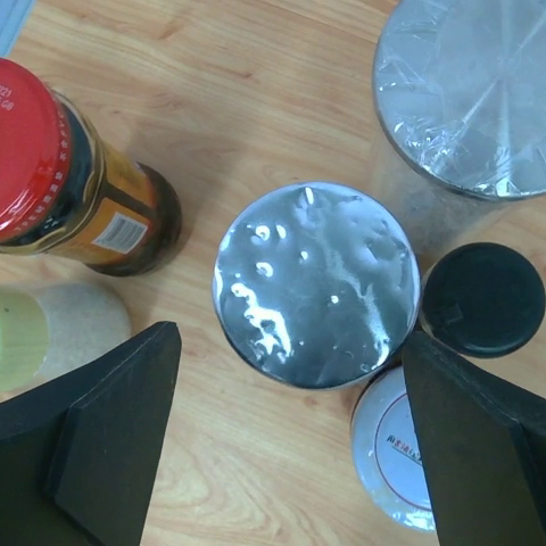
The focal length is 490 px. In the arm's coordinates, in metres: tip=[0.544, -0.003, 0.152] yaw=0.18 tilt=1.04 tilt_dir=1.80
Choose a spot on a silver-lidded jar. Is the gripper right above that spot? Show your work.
Silver-lidded jar: at (316, 270)
Going straight down, the gripper lands at: (288, 338)
Error right in the image ≈ 0.010 m
Error up in the image ≈ 0.015 m
Image right, in the arm's axes = (cos(yaw), sin(yaw)) = (cos(0.18), sin(0.18)) = (0.984, 0.179)
Image up, in the arm's axes = (-sin(yaw), cos(yaw)) = (-0.179, 0.984)
Move = error right * image right + error up * image up = 0.010 * (0.984, 0.179) + 0.015 * (-0.179, 0.984) = (0.007, 0.017) m
New position = tip + move = (0.544, -0.003) + (0.007, 0.017) = (0.551, 0.014) m
Length of the move = sqrt(0.007^2 + 0.017^2) = 0.018 m
Lined up (within 0.02 m)? 0.018 < 0.02, so yes
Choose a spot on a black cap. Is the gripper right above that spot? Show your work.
Black cap: at (485, 295)
Going straight down, the gripper lands at: (288, 338)
Error right in the image ≈ 0.066 m
Error up in the image ≈ 0.016 m
Image right, in the arm's axes = (cos(yaw), sin(yaw)) = (cos(0.18), sin(0.18)) = (0.984, 0.179)
Image up, in the arm's axes = (-sin(yaw), cos(yaw)) = (-0.179, 0.984)
Move = error right * image right + error up * image up = 0.066 * (0.984, 0.179) + 0.016 * (-0.179, 0.984) = (0.062, 0.028) m
New position = tip + move = (0.544, -0.003) + (0.062, 0.028) = (0.606, 0.025) m
Length of the move = sqrt(0.062^2 + 0.028^2) = 0.068 m
Lined up (within 0.02 m)? 0.068 >= 0.02, so no
